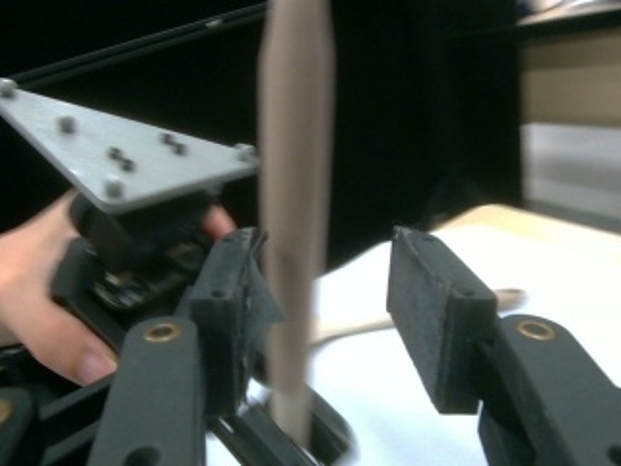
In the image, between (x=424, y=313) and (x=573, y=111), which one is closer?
(x=424, y=313)

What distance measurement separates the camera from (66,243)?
167mm

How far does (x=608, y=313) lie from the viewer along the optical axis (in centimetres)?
40.2

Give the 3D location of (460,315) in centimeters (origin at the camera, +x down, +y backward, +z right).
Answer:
(1.4, -7.4, 2.6)

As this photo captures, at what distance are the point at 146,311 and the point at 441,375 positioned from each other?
0.130m

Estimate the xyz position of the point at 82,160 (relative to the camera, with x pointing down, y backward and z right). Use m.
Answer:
(-0.024, -0.135, -0.075)

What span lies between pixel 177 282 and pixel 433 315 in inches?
4.94

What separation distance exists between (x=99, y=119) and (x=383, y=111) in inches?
44.92

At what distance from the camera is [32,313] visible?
15.9 cm

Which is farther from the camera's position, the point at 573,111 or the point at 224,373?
the point at 573,111

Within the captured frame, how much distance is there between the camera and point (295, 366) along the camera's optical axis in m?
0.154

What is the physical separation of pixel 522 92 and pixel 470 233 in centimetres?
96.7

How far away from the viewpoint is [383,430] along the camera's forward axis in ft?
1.145

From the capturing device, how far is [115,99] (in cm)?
85.5

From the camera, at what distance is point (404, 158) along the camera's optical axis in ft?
4.256

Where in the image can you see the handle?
(294, 224)

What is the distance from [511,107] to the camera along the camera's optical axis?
4.393 ft

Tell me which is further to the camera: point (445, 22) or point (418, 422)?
point (445, 22)
